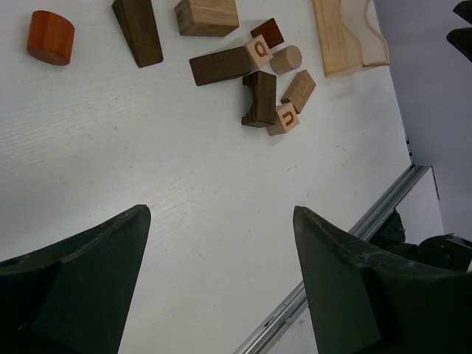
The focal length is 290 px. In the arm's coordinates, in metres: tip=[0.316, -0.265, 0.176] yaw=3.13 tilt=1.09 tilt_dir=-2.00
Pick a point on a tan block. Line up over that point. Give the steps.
Tan block: pixel (287, 121)
Where the gripper would land: (125, 205)
Offset right in the picture ≈ 0.184 m
Offset up in the picture ≈ 0.102 m
Picture right, in the arm's axes = (cos(yaw), sin(yaw)) = (cos(3.13), sin(3.13)) = (-1.000, 0.012)
Picture up, in the arm's axes = (-sin(yaw), cos(yaw)) = (-0.012, -1.000)
Move = offset right × picture right + offset up × picture up = 0.184 × (-1.000, 0.012) + 0.102 × (-0.012, -1.000) = (-0.185, -0.100) m
New position = tip + move = (0.316, -0.265) + (-0.185, -0.100) = (0.131, -0.365) m
Distance to move = √((-0.185)² + (-0.100)²) = 0.210 m
Lined up before the move (within 0.02 m)? 0.210 ≥ 0.02, so no
